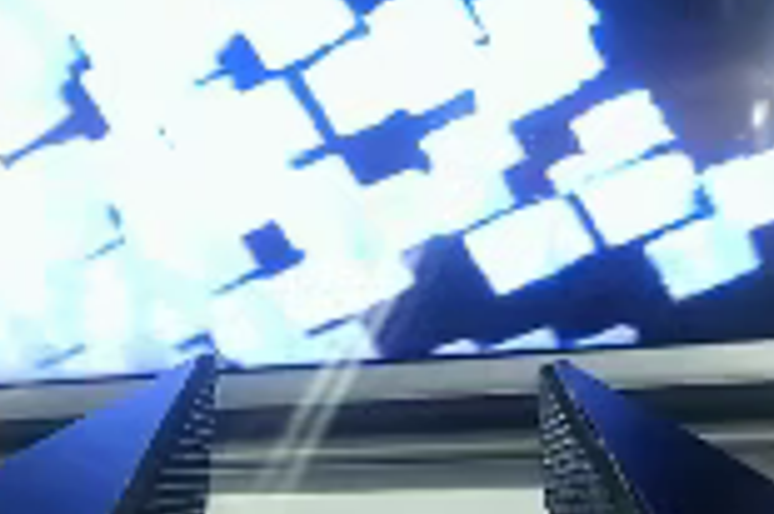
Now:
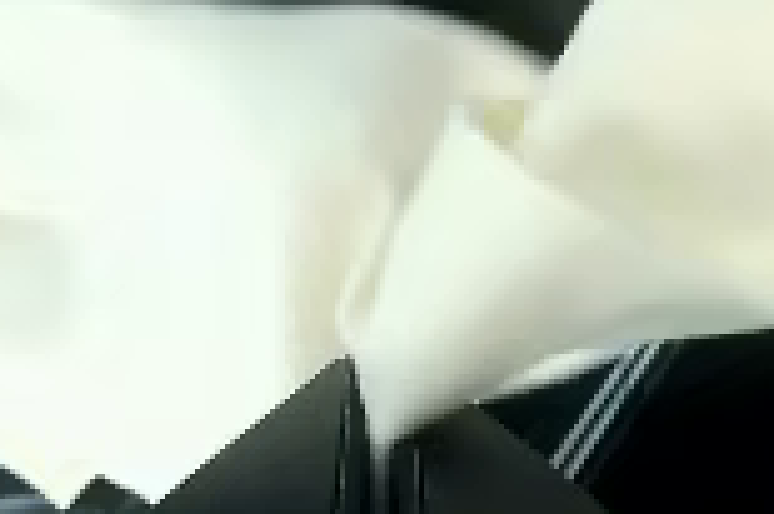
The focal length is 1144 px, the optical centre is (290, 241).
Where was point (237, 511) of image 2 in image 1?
on the gripper
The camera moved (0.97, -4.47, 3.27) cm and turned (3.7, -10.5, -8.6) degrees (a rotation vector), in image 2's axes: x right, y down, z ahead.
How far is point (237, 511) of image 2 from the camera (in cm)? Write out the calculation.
Same point in image 1: it moves with the camera, so can't triangulate
Depth by eye: about 11.9 cm
